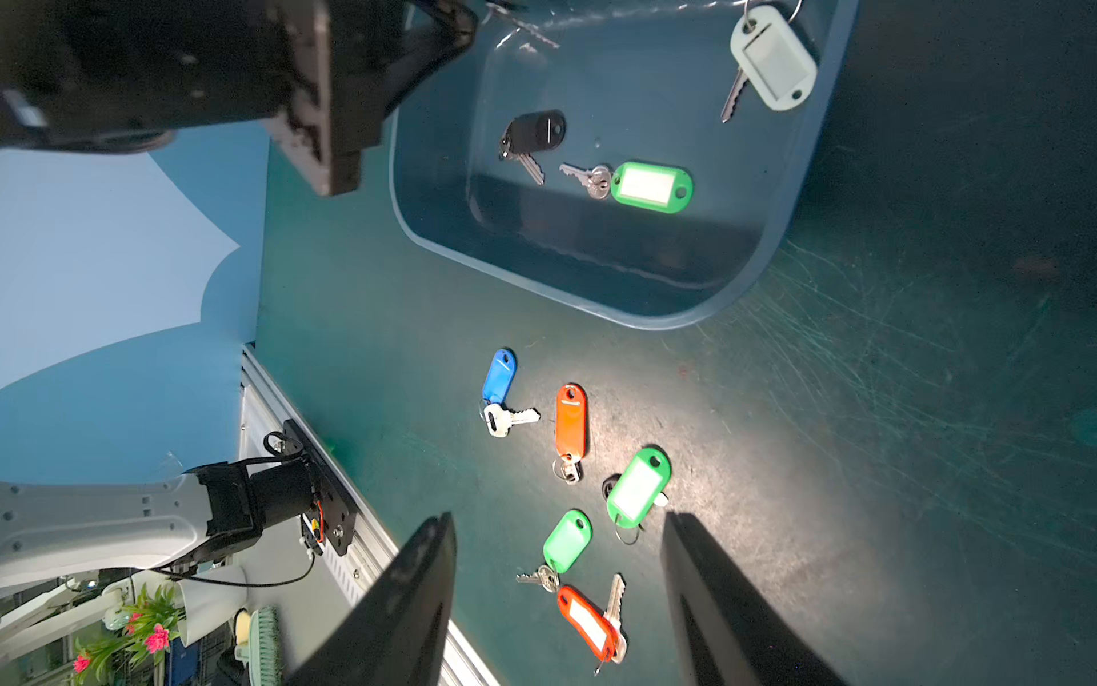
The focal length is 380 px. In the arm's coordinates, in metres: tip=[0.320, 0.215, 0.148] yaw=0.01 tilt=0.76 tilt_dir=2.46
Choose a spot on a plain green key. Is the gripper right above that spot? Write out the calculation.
Plain green key: at (567, 541)
Where the gripper would land: (712, 430)
Offset right in the image ≈ -0.094 m
Offset up in the image ≈ -0.086 m
Image right, in the arm's axes = (cos(yaw), sin(yaw)) = (cos(0.01), sin(0.01)) = (1.000, 0.010)
Image up, in the arm's axes = (-sin(yaw), cos(yaw)) = (-0.010, 1.000)
Move = offset right * image right + offset up * image up = -0.094 * (1.000, 0.010) + (-0.086) * (-0.010, 1.000) = (-0.093, -0.087) m
Target = tip + move = (0.320, 0.215) + (-0.093, -0.087) = (0.227, 0.128) m
Length of the move = sqrt((-0.093)^2 + (-0.087)^2) = 0.127 m
Lined up (within 0.02 m)? 0.127 >= 0.02, so no
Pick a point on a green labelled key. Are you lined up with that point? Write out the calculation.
Green labelled key: at (637, 486)
Where the gripper would land: (712, 430)
Offset right in the image ≈ -0.040 m
Offset up in the image ≈ -0.036 m
Image right, in the arm's axes = (cos(yaw), sin(yaw)) = (cos(0.01), sin(0.01)) = (1.000, 0.010)
Image up, in the arm's axes = (-sin(yaw), cos(yaw)) = (-0.010, 1.000)
Move = offset right * image right + offset up * image up = -0.040 * (1.000, 0.010) + (-0.036) * (-0.010, 1.000) = (-0.040, -0.036) m
Target = tip + move = (0.320, 0.215) + (-0.040, -0.036) = (0.280, 0.179) m
Length of the move = sqrt((-0.040)^2 + (-0.036)^2) = 0.054 m
Lined up (within 0.02 m)? 0.054 >= 0.02, so no
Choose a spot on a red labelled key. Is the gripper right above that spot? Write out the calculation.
Red labelled key: at (584, 621)
Where the gripper would land: (712, 430)
Offset right in the image ≈ -0.081 m
Offset up in the image ≈ -0.133 m
Image right, in the arm's axes = (cos(yaw), sin(yaw)) = (cos(0.01), sin(0.01)) = (1.000, 0.010)
Image up, in the arm's axes = (-sin(yaw), cos(yaw)) = (-0.010, 1.000)
Move = offset right * image right + offset up * image up = -0.081 * (1.000, 0.010) + (-0.133) * (-0.010, 1.000) = (-0.080, -0.134) m
Target = tip + move = (0.320, 0.215) + (-0.080, -0.134) = (0.240, 0.081) m
Length of the move = sqrt((-0.080)^2 + (-0.134)^2) = 0.156 m
Lined up (within 0.02 m)? 0.156 >= 0.02, so no
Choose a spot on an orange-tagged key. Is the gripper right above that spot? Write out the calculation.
Orange-tagged key: at (572, 422)
Where the gripper would land: (712, 430)
Offset right in the image ≈ -0.088 m
Offset up in the image ≈ -0.007 m (measured parallel to the ground, though from here the point appears above the landing spot)
Image right, in the arm's axes = (cos(yaw), sin(yaw)) = (cos(0.01), sin(0.01)) = (1.000, 0.010)
Image up, in the arm's axes = (-sin(yaw), cos(yaw)) = (-0.010, 1.000)
Move = offset right * image right + offset up * image up = -0.088 * (1.000, 0.010) + (-0.007) * (-0.010, 1.000) = (-0.088, -0.008) m
Target = tip + move = (0.320, 0.215) + (-0.088, -0.008) = (0.232, 0.207) m
Length of the move = sqrt((-0.088)^2 + (-0.008)^2) = 0.088 m
Lined up (within 0.02 m)? 0.088 >= 0.02, so no
